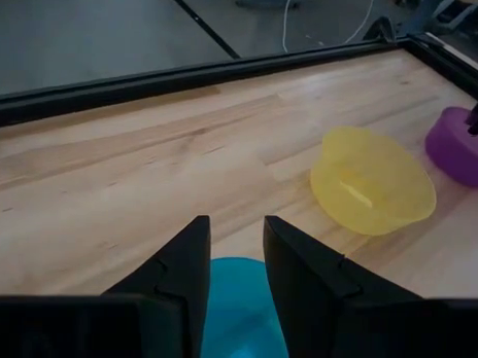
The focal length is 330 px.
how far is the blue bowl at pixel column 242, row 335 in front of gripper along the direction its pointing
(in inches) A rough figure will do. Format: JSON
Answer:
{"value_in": 3}
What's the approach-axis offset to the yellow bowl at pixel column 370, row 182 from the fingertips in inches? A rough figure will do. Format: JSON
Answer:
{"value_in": 10}
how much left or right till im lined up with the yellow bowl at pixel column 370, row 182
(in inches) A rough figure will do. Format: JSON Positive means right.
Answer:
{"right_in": 7}
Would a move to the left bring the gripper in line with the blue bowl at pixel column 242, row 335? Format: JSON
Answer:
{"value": false}
